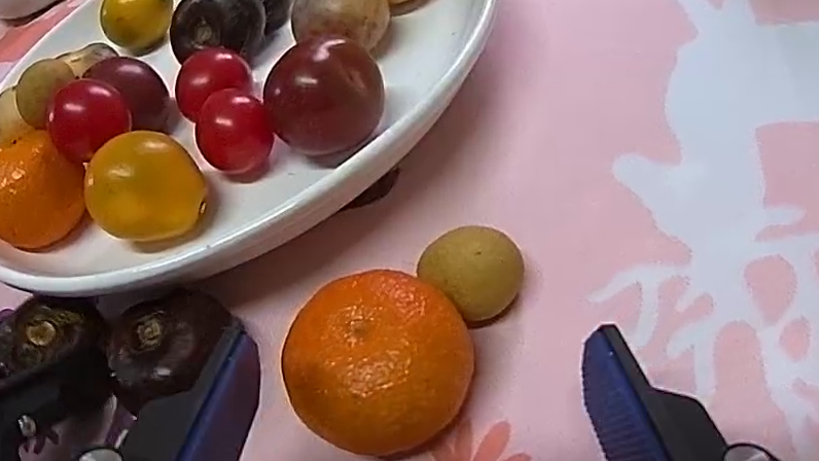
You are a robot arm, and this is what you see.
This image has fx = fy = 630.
Question: For a viewer looking at a mirror reflection of this photo, which item sits on the left-hand side, the dark fruit located at (162, 344) or the orange located at (379, 353)?
1) the orange 2) the dark fruit
Answer: 1)

Question: If the image were wrongly displayed as its mirror image, which way would one look from the orange located at (379, 353) to find the dark fruit located at (162, 344), right or left?
1) right 2) left
Answer: 1)

